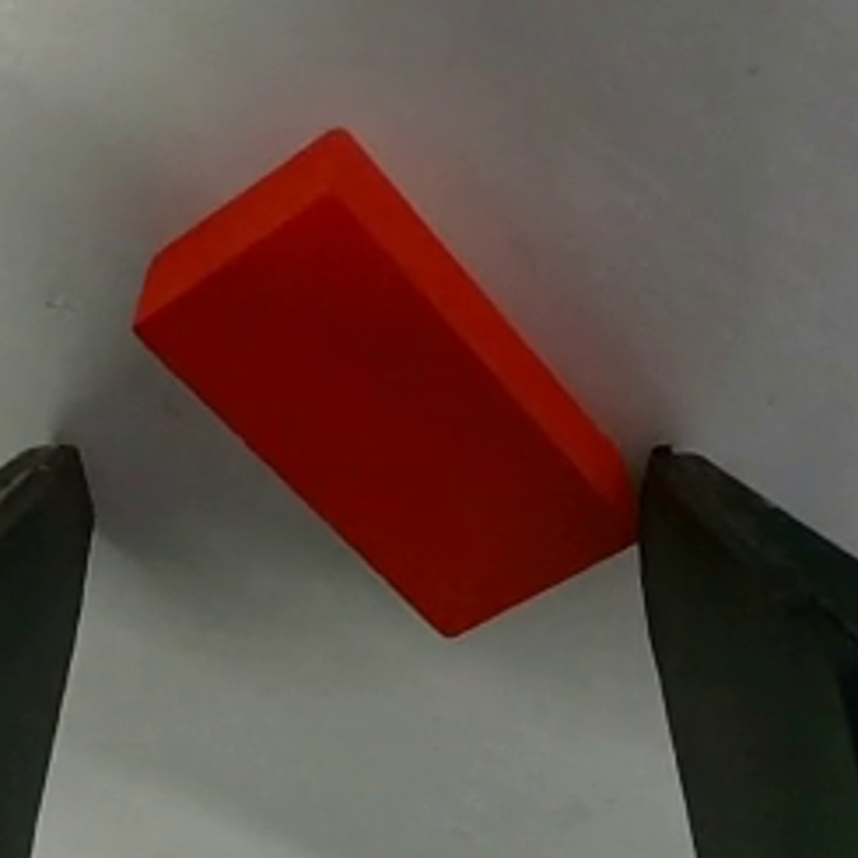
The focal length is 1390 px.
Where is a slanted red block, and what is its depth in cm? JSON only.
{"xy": [386, 379], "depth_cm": 12.8}
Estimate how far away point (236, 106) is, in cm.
12.7
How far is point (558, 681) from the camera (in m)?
0.16
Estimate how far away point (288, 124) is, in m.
0.13
